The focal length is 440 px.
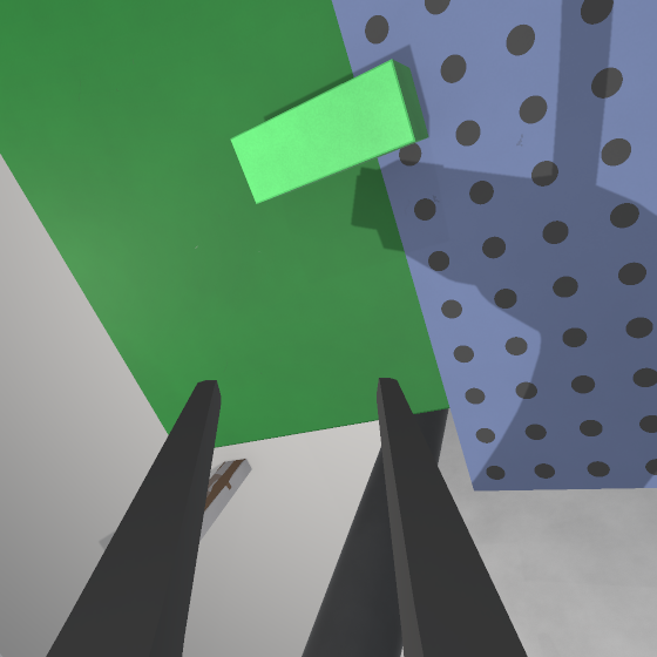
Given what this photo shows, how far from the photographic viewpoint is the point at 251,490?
5.598 ft

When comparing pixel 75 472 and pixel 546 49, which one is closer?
pixel 546 49

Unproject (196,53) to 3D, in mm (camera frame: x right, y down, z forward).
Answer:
(-65, -135, 218)

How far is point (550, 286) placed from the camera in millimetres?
205

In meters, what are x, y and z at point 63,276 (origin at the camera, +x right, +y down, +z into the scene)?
(-0.940, -0.185, 1.579)

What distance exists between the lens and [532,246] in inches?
7.89

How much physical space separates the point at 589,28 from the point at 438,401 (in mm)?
179

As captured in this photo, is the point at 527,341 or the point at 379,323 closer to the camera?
the point at 527,341

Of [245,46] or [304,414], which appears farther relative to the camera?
[304,414]

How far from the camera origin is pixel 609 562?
1.644 feet

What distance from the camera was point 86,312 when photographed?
5.304 feet

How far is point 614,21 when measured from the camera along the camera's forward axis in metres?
0.161

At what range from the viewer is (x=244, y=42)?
20.8 cm

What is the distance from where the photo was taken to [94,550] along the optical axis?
2.337 metres

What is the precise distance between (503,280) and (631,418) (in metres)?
0.093

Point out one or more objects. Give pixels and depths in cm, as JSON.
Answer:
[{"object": "block", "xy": [332, 131], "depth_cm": 17.5}]

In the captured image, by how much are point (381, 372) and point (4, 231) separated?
1.828m

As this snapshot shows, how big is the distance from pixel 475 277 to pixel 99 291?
0.248m
